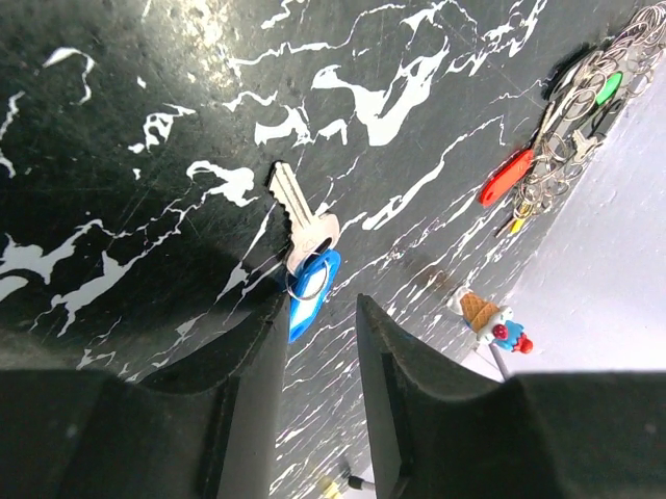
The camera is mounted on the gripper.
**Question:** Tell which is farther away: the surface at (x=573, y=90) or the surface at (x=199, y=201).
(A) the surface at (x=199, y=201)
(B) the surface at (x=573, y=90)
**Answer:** (B) the surface at (x=573, y=90)

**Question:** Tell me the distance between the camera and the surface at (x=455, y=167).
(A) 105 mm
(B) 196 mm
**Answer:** (B) 196 mm

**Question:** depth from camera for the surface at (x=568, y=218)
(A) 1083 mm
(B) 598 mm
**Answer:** (B) 598 mm

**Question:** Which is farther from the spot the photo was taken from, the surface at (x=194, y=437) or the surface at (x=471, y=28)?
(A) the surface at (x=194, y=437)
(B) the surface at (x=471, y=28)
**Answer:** (B) the surface at (x=471, y=28)

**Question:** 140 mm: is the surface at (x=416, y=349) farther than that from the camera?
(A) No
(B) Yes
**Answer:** (A) No

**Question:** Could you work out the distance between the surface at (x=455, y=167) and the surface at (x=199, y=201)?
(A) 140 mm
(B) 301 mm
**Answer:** (A) 140 mm

